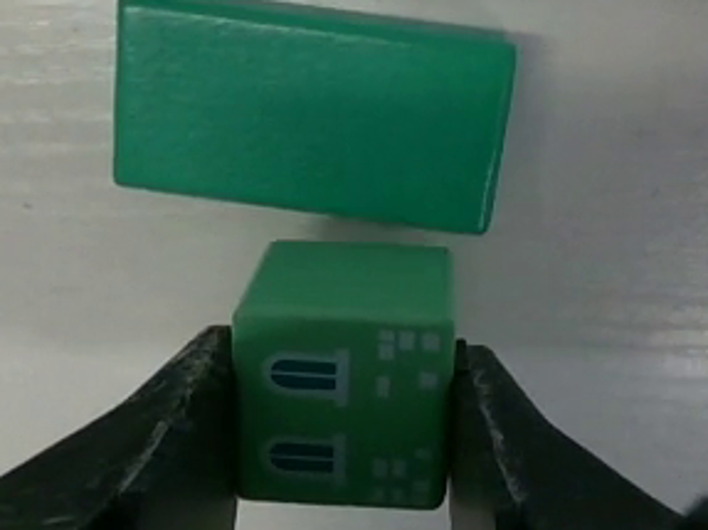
(1) i need the depth for the windowed green block @ (344, 353)
A: 4.4 centimetres
B: 13.0 centimetres
C: 7.6 centimetres
Solution: B
(2) Estimate the distance between the camera and the point at (428, 146).
A: 14.5 centimetres
B: 9.4 centimetres
Solution: A
(3) Which is the far one, the point at (316, 393) or the point at (672, 102)?
A: the point at (672, 102)
B: the point at (316, 393)
Solution: A
(4) distance the point at (642, 131) and the windowed green block @ (344, 353)
A: 10.0 centimetres
B: 6.5 centimetres
C: 15.6 centimetres
Solution: B
(5) how far is the point at (514, 205) from the point at (672, 102) in real life
A: 1.6 centimetres
B: 3.0 centimetres
C: 5.6 centimetres
D: 10.5 centimetres
Solution: B
(6) Estimate, in the real 3D scene, the distance from the point at (657, 331) to the point at (428, 146).
A: 5.6 centimetres
B: 8.5 centimetres
Solution: A
(7) Tell me the distance from the viewpoint to the point at (250, 112).
A: 24.3 centimetres
B: 14.6 centimetres
Solution: B
(8) Say how far the point at (316, 393) is from the point at (250, 112).
A: 4.4 centimetres
B: 2.0 centimetres
Solution: A
